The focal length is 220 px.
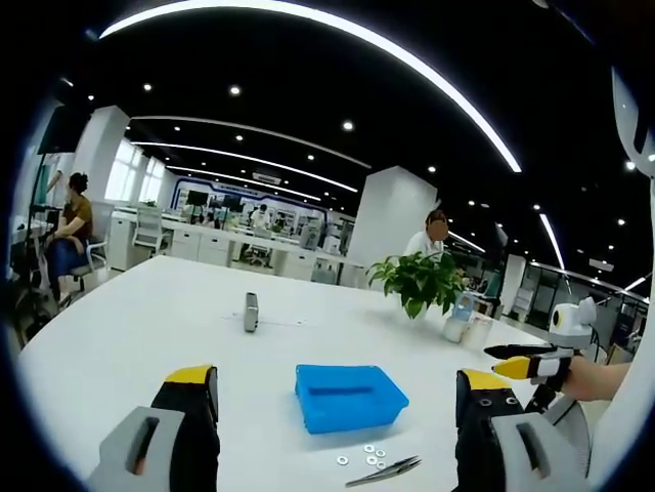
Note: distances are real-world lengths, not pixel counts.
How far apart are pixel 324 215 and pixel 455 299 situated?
4944 mm

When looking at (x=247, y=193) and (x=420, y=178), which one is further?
(x=247, y=193)

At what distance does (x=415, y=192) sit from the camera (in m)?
3.204

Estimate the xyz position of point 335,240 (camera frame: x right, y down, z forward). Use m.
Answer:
(-0.082, -0.432, 3.711)

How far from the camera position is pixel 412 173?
316.2 cm

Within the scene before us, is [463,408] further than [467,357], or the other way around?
[467,357]

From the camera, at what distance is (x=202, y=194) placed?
168.42 inches

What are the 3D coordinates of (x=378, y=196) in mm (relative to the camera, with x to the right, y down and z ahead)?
(641, -1159, 3454)

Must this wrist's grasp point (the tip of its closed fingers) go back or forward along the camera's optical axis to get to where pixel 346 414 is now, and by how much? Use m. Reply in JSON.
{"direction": "forward", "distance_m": 0.128}

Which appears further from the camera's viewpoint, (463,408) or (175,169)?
(175,169)

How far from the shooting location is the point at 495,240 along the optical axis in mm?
1600

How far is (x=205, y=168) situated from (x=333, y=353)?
21.331 ft

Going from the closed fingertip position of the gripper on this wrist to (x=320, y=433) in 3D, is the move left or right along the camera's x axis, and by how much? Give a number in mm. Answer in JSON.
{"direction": "left", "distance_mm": 31}

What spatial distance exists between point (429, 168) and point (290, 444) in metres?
3.666

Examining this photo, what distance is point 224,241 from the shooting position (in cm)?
232.6

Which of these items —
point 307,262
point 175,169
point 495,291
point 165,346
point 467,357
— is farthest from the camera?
point 175,169

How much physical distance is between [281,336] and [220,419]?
1.023 ft

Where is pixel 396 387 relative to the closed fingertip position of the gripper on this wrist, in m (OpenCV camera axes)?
(0.095, 0.153, 0.207)

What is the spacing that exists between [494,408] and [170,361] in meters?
0.438

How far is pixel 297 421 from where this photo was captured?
0.840 feet

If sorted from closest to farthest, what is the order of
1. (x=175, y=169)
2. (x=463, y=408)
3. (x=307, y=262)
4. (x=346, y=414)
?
(x=463, y=408), (x=346, y=414), (x=307, y=262), (x=175, y=169)

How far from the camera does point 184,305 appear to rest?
480 mm

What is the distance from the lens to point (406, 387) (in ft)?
1.325

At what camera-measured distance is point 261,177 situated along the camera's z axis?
5.058 meters

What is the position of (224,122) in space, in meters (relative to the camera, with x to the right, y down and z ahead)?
(-1.985, -2.459, 2.714)

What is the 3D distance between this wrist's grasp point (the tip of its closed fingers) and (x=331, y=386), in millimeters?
287

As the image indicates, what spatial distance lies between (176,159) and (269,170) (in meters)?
3.116
